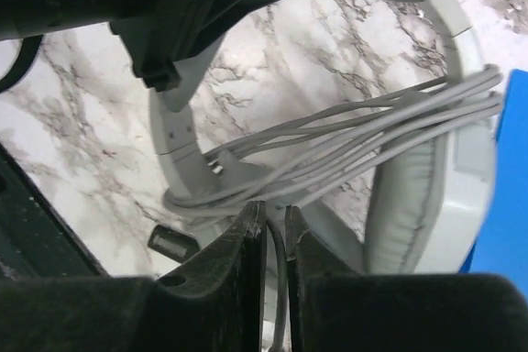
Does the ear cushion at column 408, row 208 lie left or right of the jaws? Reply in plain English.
Compared with the jaws, the ear cushion at column 408, row 208 is off to the right.
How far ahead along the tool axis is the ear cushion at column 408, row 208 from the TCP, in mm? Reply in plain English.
Counting only the direction the gripper points, the ear cushion at column 408, row 208 is ahead of the jaw tips by 8 millimeters.
